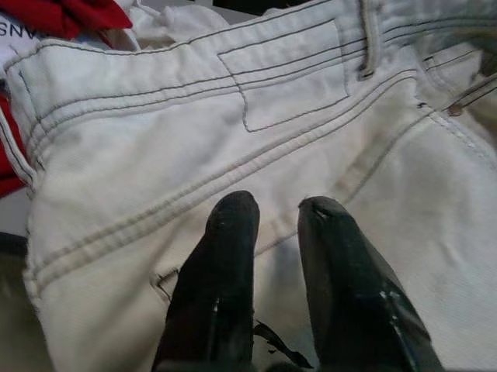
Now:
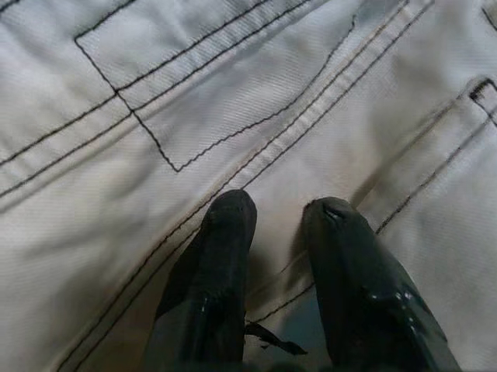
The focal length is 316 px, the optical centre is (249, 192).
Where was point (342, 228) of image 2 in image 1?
on the gripper
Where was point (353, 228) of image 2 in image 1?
on the gripper
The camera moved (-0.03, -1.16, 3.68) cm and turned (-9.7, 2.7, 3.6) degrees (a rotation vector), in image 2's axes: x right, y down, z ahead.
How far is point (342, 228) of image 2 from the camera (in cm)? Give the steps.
Match in image 1: it moves with the camera, so can't triangulate
Depth: about 7.5 cm
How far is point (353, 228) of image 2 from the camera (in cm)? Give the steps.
Match in image 1: it moves with the camera, so can't triangulate
Depth: about 7.5 cm
